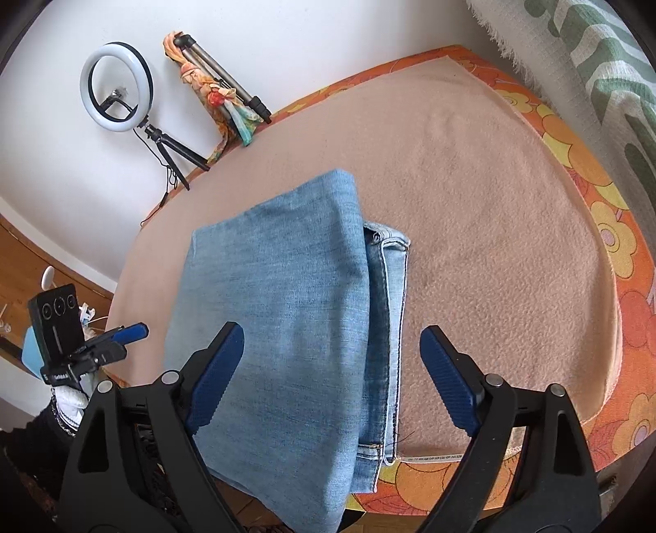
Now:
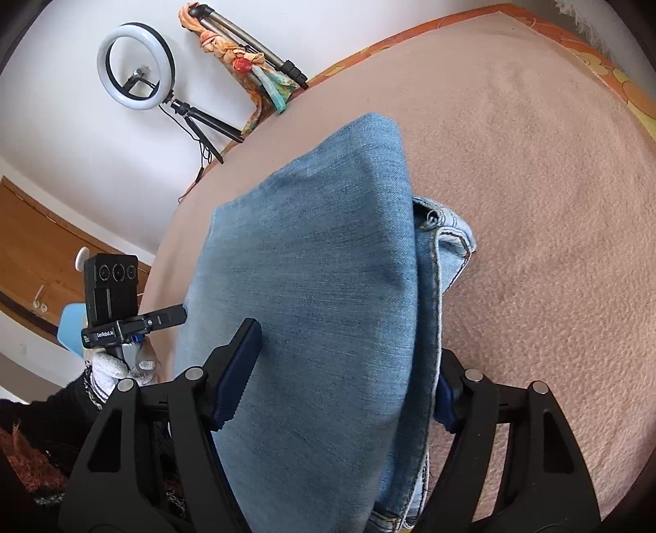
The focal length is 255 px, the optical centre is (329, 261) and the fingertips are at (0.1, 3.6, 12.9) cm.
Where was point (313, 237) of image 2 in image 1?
[295, 251]
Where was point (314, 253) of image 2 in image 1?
[297, 262]
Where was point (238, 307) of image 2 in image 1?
[223, 313]
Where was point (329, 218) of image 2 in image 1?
[307, 238]
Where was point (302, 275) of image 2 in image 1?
[290, 276]
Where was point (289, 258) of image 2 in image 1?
[277, 266]
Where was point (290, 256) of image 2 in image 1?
[278, 265]
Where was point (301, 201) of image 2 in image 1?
[285, 226]
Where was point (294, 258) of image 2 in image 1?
[282, 266]
